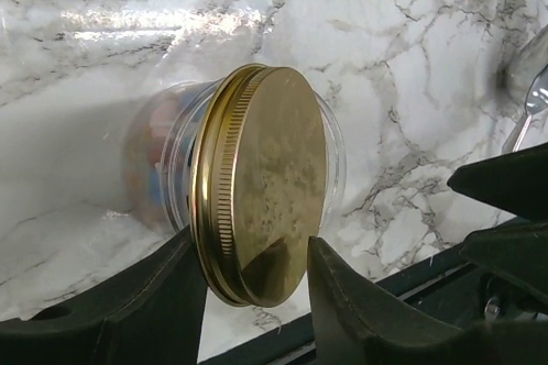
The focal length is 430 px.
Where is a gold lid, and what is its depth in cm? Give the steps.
Pixel: (259, 161)
Opposite edges: (252, 303), (263, 66)
Apparent span = √((263 − 252)² + (303 − 66)²) = 237 px
True span ≈ 8.1 cm
Depth = focal length × true span ÷ apparent span = 430 × 8.1 ÷ 237 = 14.7 cm
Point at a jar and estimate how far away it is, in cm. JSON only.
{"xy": [217, 195], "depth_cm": 13.0}
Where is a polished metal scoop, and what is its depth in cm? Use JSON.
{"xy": [537, 74], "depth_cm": 34.5}
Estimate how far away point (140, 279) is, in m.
0.10
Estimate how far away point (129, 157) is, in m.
0.20
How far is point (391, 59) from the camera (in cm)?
29.3
